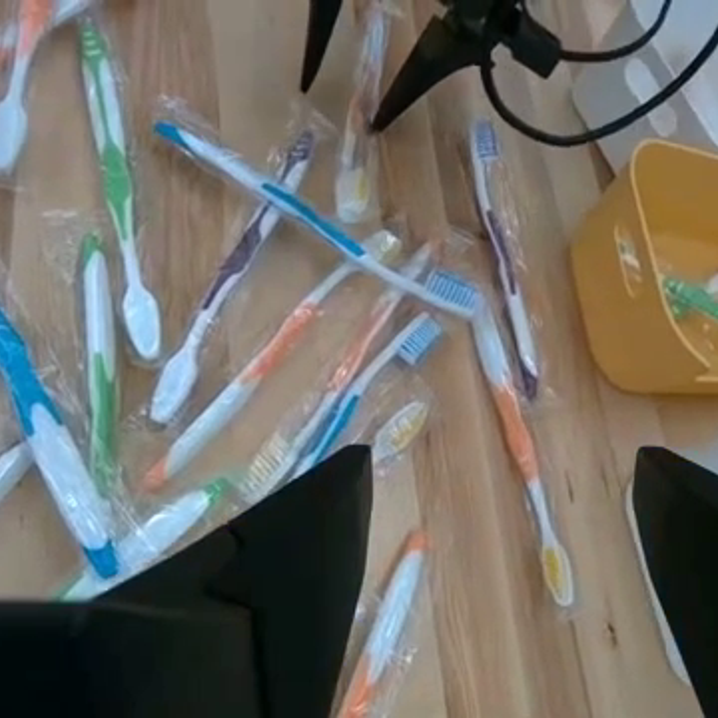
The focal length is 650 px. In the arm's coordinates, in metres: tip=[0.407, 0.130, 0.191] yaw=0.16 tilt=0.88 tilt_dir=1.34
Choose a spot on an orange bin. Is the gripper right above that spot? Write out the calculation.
Orange bin: pixel (697, 210)
Going straight down, the gripper lands at: (268, 586)
Error right in the image: about 0.258 m
Error up in the image: about 0.254 m
Image right, in the arm's axes = (cos(yaw), sin(yaw)) = (cos(0.16), sin(0.16)) = (0.987, 0.159)
Image up, in the arm's axes = (-sin(yaw), cos(yaw)) = (-0.159, 0.987)
Move = error right * image right + error up * image up = 0.258 * (0.987, 0.159) + 0.254 * (-0.159, 0.987) = (0.214, 0.292) m
Goal = tip + move = (0.407, 0.130) + (0.214, 0.292) = (0.621, 0.422) m
Length of the move = sqrt(0.214^2 + 0.292^2) = 0.362 m
Lined up (within 0.02 m)? 0.362 >= 0.02, so no
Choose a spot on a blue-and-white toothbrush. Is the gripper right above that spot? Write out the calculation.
Blue-and-white toothbrush: pixel (228, 162)
Going straight down, the gripper lands at: (268, 586)
Error right in the image: about -0.046 m
Error up in the image: about 0.194 m
Image right, in the arm's axes = (cos(yaw), sin(yaw)) = (cos(0.16), sin(0.16)) = (0.987, 0.159)
Image up, in the arm's axes = (-sin(yaw), cos(yaw)) = (-0.159, 0.987)
Move = error right * image right + error up * image up = -0.046 * (0.987, 0.159) + 0.194 * (-0.159, 0.987) = (-0.076, 0.184) m
Goal = tip + move = (0.407, 0.130) + (-0.076, 0.184) = (0.331, 0.314) m
Length of the move = sqrt((-0.076)^2 + 0.184^2) = 0.199 m
Lined up (within 0.02 m)? 0.199 >= 0.02, so no
